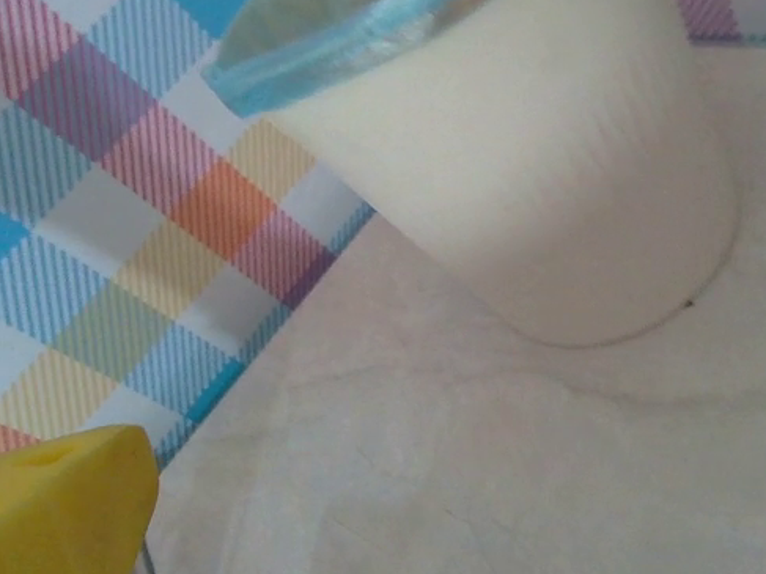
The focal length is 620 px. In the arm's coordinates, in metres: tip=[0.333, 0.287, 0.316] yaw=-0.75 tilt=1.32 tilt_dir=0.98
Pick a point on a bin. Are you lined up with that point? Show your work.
Bin: at (557, 162)
Spot straight below the gripper: below the image
Error right in the image ≈ -0.014 m
Error up in the image ≈ 0.216 m
Image right, in the arm's axes = (cos(yaw), sin(yaw)) = (cos(-0.75), sin(-0.75)) = (0.732, -0.682)
Image up, in the arm's axes = (-sin(yaw), cos(yaw)) = (0.682, 0.732)
Move = error right × image right + error up × image up = -0.014 × (0.732, -0.682) + 0.216 × (0.682, 0.732) = (0.137, 0.168) m
New position = tip + move = (0.333, 0.287) + (0.137, 0.168) = (0.470, 0.455) m
Length of the move = √(0.137² + 0.168²) = 0.217 m
Lined up (within 0.02 m)? 0.217 ≥ 0.02, so no
